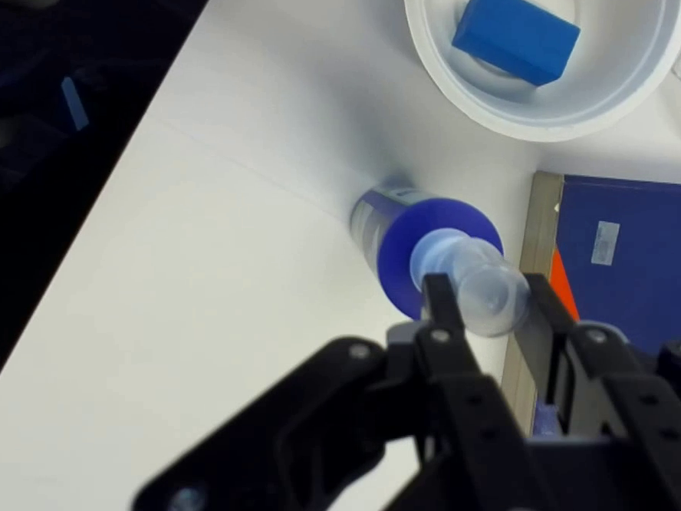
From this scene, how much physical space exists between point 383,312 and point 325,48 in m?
0.17

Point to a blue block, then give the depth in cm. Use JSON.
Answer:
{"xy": [517, 33], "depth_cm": 31.1}

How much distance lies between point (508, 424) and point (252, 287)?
0.964ft

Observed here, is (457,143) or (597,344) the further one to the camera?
(457,143)

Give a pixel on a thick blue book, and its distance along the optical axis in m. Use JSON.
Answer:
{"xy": [669, 278], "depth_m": 0.337}

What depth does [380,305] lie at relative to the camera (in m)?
0.38

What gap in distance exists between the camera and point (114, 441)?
15.19 inches

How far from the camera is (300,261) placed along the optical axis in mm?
370

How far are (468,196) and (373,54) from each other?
10.9 cm

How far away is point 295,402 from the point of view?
0.343 ft

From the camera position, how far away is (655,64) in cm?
29.8

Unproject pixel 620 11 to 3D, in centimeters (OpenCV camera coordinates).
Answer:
(17.0, -14.8, 32.8)

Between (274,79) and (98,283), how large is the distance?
0.552 feet

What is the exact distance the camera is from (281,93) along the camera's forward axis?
34.9 cm

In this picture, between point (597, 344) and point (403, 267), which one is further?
point (403, 267)

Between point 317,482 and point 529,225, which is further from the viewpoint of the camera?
point 529,225

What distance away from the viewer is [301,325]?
37.8 centimetres

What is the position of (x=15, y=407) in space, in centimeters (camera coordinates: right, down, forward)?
(-20.6, 9.7, 37.7)

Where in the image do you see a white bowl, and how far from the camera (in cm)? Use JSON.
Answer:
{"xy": [622, 87], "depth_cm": 30.8}

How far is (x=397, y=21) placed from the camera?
343mm

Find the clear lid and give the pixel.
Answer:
(491, 301)
